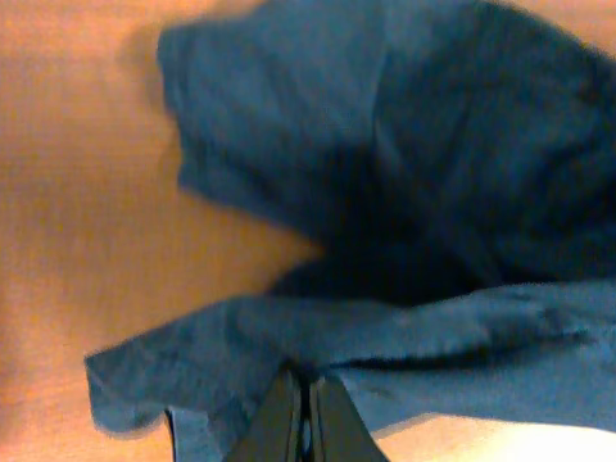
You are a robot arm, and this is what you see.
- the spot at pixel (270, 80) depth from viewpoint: 329mm.
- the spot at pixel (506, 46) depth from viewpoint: 363mm.
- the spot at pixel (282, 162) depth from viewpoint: 321mm.
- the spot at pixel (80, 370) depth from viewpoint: 263mm.
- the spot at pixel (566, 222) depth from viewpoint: 331mm.
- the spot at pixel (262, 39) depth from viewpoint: 336mm.
